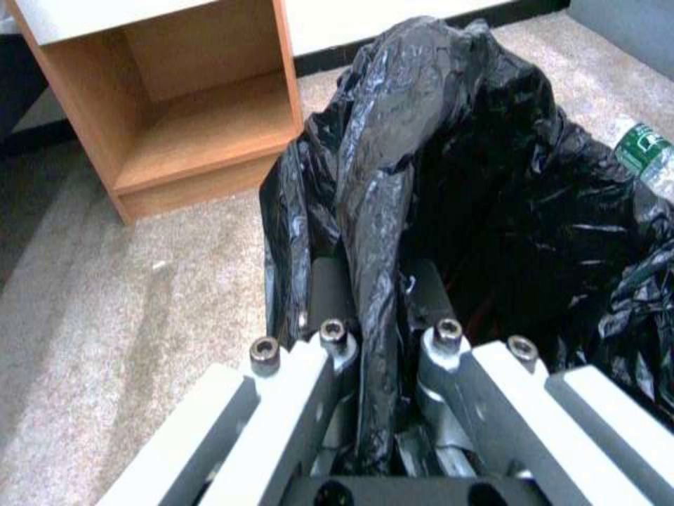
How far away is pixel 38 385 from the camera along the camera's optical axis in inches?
20.26

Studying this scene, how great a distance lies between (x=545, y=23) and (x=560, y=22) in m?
0.04

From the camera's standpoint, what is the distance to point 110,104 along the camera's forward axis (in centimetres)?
69.6

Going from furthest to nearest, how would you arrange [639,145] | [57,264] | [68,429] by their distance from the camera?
[57,264]
[639,145]
[68,429]

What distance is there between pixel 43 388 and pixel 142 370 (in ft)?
0.50

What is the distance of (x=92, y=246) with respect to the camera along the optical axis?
0.69 meters

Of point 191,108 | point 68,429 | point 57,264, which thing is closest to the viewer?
point 68,429

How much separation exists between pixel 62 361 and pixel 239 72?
620 millimetres

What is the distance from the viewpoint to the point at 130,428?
0.46 metres

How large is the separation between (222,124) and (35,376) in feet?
1.56

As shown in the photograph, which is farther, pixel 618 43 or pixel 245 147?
pixel 618 43

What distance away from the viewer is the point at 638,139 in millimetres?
556

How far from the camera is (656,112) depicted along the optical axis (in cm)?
69.1

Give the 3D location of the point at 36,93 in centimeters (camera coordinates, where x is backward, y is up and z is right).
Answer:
(-65.1, 22.5, -56.5)

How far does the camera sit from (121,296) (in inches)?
23.50

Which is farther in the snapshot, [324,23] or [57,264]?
[324,23]

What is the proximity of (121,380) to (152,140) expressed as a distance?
1.399 feet

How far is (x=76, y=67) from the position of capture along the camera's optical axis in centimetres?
60.7

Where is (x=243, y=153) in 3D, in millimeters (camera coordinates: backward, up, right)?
(-682, 146, -180)

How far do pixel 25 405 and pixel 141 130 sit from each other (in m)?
0.48

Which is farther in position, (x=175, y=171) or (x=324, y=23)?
(x=324, y=23)

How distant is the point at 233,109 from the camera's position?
0.80 meters

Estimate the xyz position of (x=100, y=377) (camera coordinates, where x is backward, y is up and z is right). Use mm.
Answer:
(-510, -141, -349)
